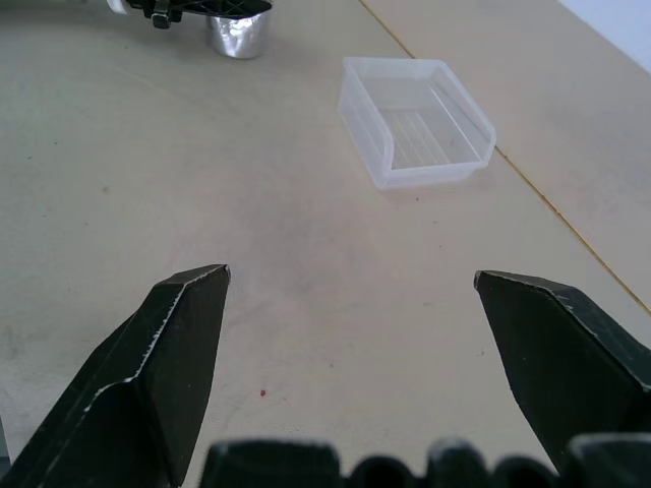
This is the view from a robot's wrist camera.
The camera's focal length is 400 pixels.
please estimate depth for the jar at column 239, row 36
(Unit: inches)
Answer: It's 12.7 in away.
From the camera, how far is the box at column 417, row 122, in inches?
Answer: I'd say 13.8 in.
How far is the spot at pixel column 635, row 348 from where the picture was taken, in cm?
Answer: About 6.3 cm.
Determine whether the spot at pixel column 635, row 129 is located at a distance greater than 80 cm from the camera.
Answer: No
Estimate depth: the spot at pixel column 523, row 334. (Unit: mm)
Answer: Depth: 83 mm.
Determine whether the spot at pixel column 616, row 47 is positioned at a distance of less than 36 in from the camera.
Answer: Yes
